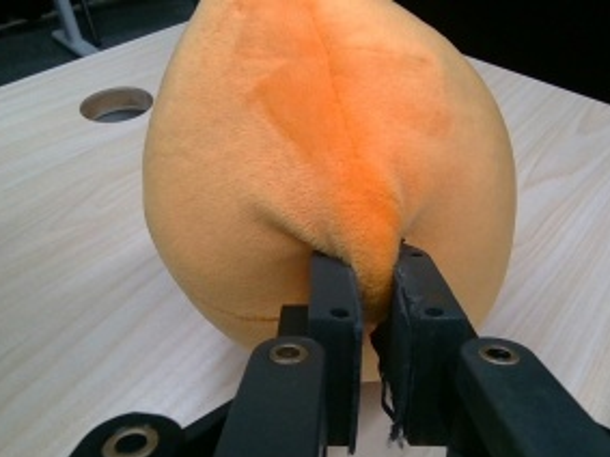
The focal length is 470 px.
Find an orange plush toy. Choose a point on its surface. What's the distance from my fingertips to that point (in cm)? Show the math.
Where the fingertips would meet: pixel (365, 289), depth ≈ 11.4 cm
Orange plush toy: pixel (326, 147), depth ≈ 9.5 cm
Ahead = object depth − fingertip depth = 9.5 − 11.4 = -1.9 cm
Right of the fingertips ≈ -0.9 cm
Down from the fingertips ≈ -3.0 cm
Total distance = √(ahead² + right² + down²) = √((-1.9)² + (-0.9)² + (-3.0)²) = 3.7 cm
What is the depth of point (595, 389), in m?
0.192
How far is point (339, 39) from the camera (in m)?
0.101
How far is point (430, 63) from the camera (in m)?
0.106
